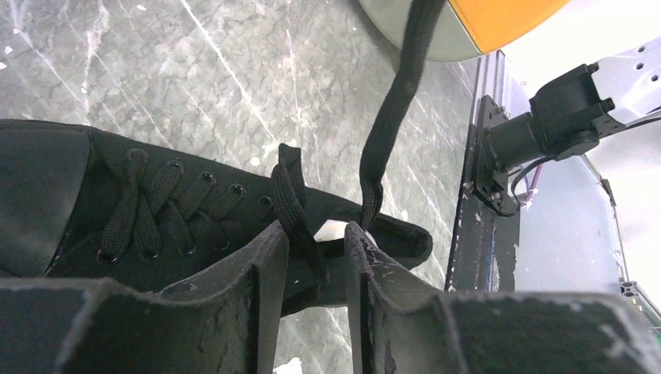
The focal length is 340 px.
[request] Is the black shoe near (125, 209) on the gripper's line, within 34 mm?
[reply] Nope
